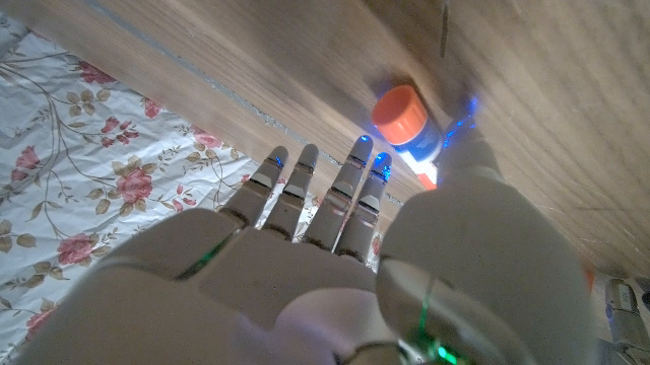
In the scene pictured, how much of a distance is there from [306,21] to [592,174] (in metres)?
0.176

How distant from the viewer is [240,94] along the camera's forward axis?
0.764 ft

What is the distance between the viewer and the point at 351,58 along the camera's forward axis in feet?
0.422

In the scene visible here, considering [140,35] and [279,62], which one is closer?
[279,62]

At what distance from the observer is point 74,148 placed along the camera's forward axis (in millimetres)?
388

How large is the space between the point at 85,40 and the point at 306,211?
0.420 m

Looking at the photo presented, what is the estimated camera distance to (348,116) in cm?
18.0

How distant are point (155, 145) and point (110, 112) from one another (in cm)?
8.7

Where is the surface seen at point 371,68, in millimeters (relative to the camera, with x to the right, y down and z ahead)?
(24, -64, 129)

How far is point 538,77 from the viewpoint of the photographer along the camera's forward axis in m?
0.095

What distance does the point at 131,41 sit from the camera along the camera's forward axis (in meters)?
0.234

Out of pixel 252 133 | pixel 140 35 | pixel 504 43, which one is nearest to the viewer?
pixel 504 43

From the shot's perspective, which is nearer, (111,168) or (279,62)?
(279,62)

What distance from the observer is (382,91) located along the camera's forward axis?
0.462 feet

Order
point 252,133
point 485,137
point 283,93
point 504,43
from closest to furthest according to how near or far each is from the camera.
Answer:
point 504,43, point 485,137, point 283,93, point 252,133

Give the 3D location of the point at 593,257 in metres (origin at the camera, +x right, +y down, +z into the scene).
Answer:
(0.242, 0.056, 0.208)

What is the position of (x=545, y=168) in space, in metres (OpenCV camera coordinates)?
(0.132, -0.012, 0.138)

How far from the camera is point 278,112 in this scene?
228 millimetres

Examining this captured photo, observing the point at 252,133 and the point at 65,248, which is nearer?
the point at 252,133

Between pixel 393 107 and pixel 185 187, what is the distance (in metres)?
0.452

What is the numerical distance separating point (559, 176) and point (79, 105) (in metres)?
0.639

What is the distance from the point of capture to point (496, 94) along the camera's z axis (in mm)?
110

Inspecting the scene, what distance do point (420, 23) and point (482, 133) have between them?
7.4 centimetres
